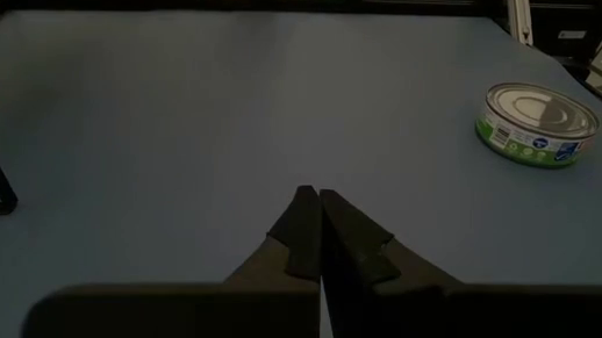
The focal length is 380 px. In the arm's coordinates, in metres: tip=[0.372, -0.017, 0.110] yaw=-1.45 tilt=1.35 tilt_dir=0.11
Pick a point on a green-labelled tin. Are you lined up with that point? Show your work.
Green-labelled tin: at (537, 127)
Spot straight below the gripper: below the picture
Error right in the picture ≈ 0.185 m
Error up in the picture ≈ 0.168 m
Picture right, in the arm's axes = (cos(yaw), sin(yaw)) = (cos(-1.45), sin(-1.45)) = (0.121, -0.993)
Picture up, in the arm's axes = (-sin(yaw), cos(yaw)) = (0.993, 0.121)
Move = error right × picture right + error up × picture up = 0.185 × (0.121, -0.993) + 0.168 × (0.993, 0.121) = (0.189, -0.163) m
New position = tip + move = (0.372, -0.017) + (0.189, -0.163) = (0.561, -0.180) m
Length of the move = √(0.189² + (-0.163)²) = 0.250 m
Lined up (within 0.02 m)? 0.250 ≥ 0.02, so no
